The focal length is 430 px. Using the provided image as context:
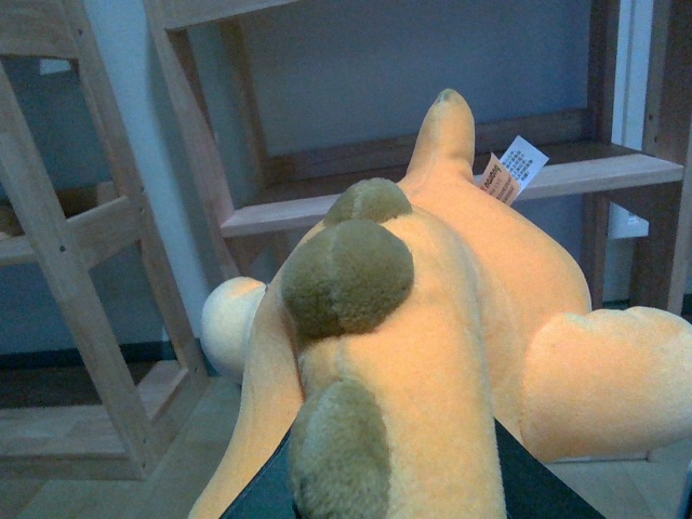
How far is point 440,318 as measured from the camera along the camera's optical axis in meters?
0.078

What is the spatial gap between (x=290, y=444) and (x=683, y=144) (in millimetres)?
692

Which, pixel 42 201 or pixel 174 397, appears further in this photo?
pixel 174 397

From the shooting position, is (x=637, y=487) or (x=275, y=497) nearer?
(x=275, y=497)

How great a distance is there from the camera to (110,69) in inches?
32.85

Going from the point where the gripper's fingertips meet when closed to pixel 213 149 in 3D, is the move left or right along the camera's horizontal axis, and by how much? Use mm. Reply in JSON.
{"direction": "left", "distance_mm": 216}

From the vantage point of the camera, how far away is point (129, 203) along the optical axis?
86.7 centimetres

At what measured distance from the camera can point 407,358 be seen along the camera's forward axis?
7.3 centimetres

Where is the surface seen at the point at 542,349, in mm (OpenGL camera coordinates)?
(61, -26, -132)

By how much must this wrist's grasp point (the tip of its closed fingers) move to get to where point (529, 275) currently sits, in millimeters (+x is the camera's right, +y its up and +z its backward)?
(53, 19, -41)

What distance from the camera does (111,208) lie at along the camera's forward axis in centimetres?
82.3

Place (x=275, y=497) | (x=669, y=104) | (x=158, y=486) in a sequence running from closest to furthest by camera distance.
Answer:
(x=275, y=497), (x=669, y=104), (x=158, y=486)

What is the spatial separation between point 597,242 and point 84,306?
3.146ft

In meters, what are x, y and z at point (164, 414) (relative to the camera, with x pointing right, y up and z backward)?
(-0.395, -0.330, -0.936)

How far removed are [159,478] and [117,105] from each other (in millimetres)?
744

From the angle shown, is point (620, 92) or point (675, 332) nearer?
point (675, 332)

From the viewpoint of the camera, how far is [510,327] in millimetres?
128

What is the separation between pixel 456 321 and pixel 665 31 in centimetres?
74.3

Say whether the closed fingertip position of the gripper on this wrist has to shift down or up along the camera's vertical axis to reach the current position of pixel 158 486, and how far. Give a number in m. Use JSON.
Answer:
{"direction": "down", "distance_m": 0.411}

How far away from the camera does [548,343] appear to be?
13.3cm

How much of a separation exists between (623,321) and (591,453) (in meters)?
0.044

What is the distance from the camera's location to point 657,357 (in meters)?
0.131

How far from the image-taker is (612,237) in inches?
32.86

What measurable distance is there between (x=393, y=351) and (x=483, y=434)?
2.2 cm

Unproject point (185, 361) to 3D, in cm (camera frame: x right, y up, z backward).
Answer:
(-38.8, -23.7, -103.9)

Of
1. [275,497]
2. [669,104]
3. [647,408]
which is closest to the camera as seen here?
[275,497]

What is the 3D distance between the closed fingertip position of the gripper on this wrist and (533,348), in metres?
0.059
